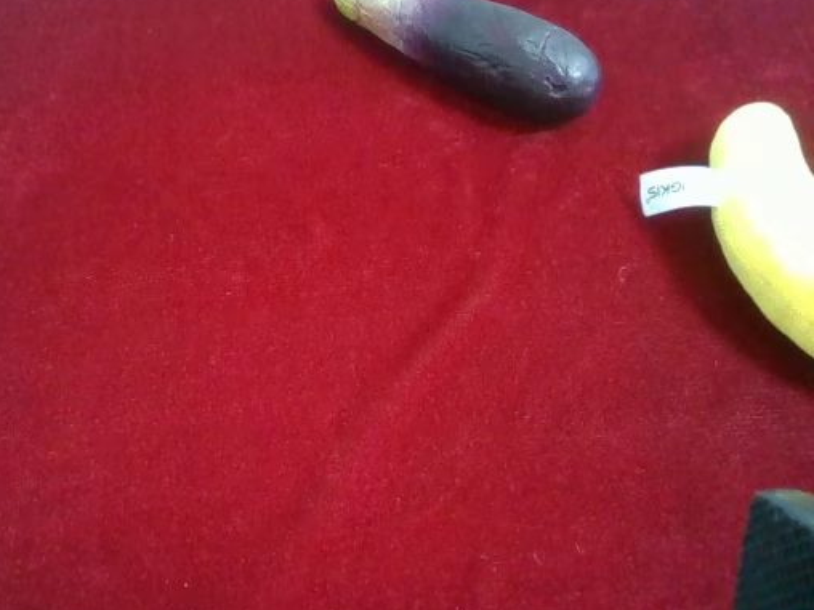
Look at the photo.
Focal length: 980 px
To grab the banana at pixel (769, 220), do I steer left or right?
right
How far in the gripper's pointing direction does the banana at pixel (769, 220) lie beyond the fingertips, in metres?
about 0.312 metres
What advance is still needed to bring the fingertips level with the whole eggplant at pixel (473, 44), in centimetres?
about 39.4 centimetres
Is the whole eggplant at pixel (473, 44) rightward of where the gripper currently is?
yes
